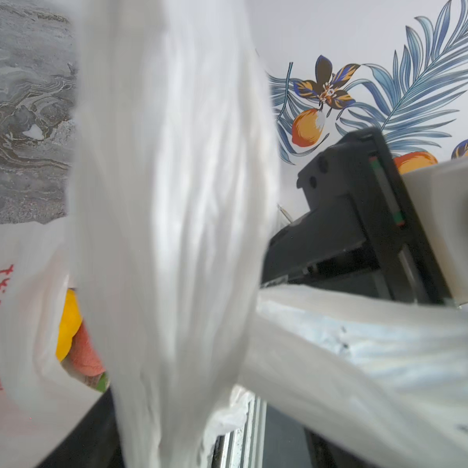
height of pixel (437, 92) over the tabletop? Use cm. 39
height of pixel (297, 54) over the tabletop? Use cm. 22
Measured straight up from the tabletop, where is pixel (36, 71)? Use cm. 0
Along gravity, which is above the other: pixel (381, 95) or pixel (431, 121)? pixel (431, 121)
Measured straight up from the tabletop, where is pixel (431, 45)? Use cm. 40
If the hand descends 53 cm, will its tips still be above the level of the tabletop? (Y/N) N
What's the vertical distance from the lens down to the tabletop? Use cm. 32
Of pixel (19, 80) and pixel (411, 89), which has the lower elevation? pixel (19, 80)
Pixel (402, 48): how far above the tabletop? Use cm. 37
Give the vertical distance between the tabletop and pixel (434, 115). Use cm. 38
